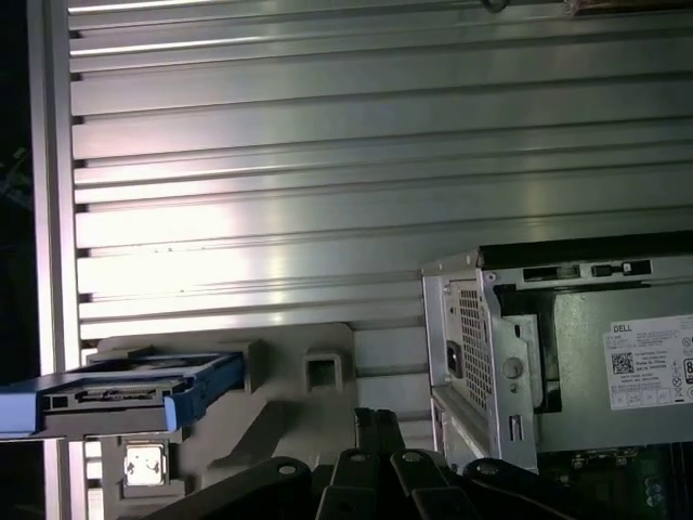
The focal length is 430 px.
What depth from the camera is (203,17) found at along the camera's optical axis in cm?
38.4

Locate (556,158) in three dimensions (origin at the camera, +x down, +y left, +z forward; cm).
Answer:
(-9.4, -18.4, 37.3)

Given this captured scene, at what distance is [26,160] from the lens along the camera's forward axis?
1219 mm

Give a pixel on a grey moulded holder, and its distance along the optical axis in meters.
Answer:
(283, 424), 0.359 meters

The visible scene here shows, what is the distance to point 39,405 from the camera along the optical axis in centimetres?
21.2

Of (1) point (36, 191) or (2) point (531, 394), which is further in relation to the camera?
(1) point (36, 191)

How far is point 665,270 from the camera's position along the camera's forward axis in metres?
0.20

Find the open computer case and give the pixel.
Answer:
(476,347)

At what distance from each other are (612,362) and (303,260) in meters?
0.24

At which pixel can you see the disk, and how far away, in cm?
(120,398), 21.5 cm

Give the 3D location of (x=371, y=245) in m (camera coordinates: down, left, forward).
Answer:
(-0.018, -0.022, 0.372)

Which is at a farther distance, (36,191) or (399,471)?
(36,191)

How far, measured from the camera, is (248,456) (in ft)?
0.78

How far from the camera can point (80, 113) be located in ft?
1.25

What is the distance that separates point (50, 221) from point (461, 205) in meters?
0.36

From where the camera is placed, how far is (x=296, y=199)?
37.5 cm

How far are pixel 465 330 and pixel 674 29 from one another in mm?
339

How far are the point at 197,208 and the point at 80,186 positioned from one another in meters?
0.11

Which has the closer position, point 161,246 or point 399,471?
point 399,471

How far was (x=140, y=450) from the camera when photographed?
346 millimetres
